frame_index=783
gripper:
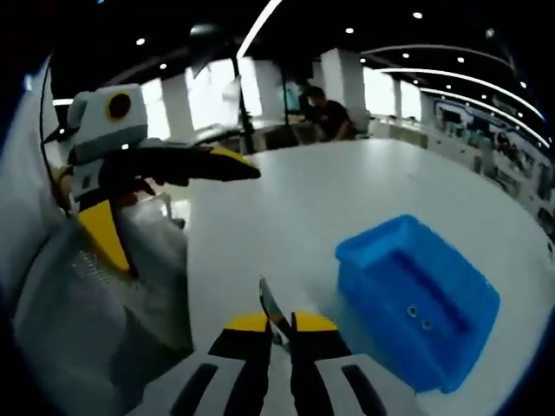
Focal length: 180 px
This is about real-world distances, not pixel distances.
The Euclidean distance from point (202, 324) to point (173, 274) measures eight centimetres.
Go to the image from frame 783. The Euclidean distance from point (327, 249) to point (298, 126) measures two hundred eight centimetres.
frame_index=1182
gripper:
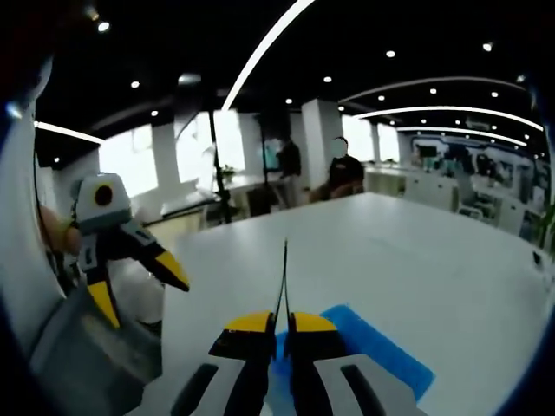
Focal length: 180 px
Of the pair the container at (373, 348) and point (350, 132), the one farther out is point (350, 132).
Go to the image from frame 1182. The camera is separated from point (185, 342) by twenty-two centimetres.
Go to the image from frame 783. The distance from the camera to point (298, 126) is one hundred ninety-five centimetres.
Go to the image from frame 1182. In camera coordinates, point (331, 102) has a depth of three hundred twenty-nine centimetres.
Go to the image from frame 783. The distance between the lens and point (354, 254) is seventeen centimetres.
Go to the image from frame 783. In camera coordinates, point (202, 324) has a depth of sixteen centimetres.
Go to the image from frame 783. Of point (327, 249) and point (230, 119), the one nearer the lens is point (327, 249).
